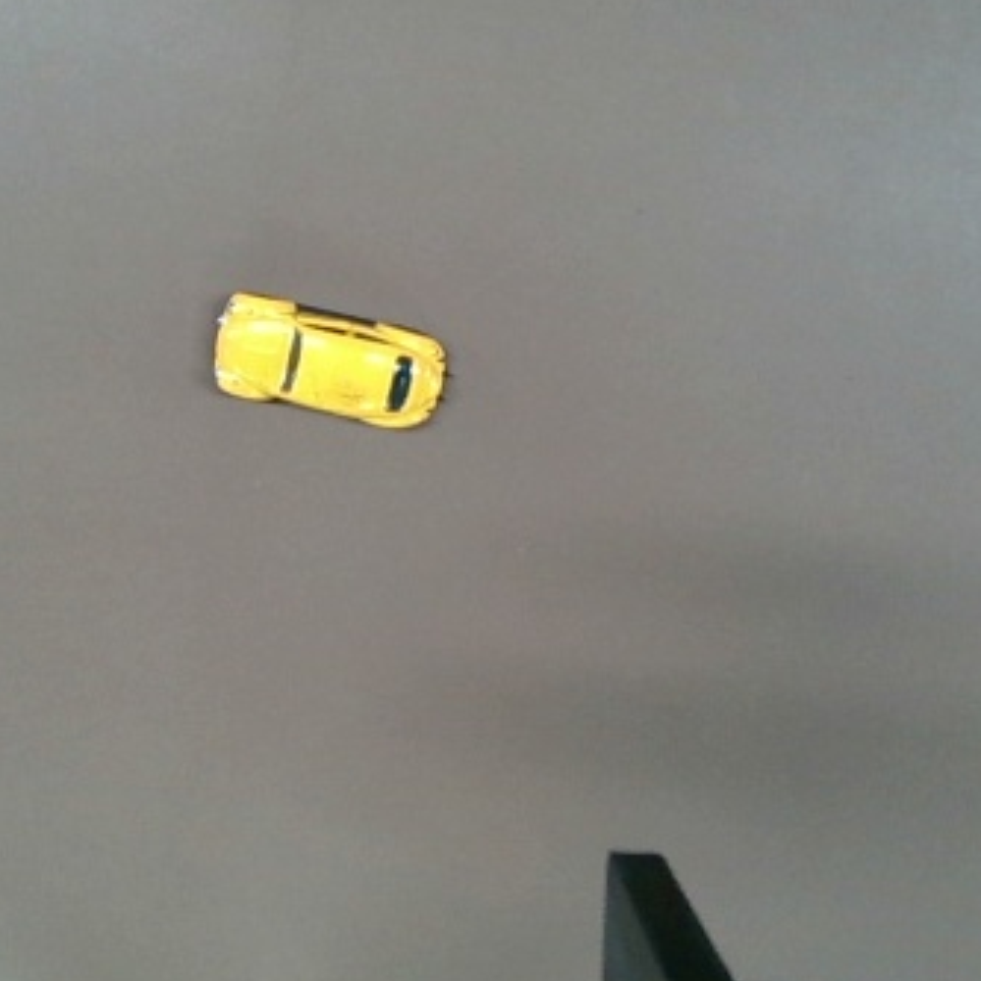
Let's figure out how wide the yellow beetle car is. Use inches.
1.7 in
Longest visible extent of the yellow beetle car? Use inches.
4.2 in
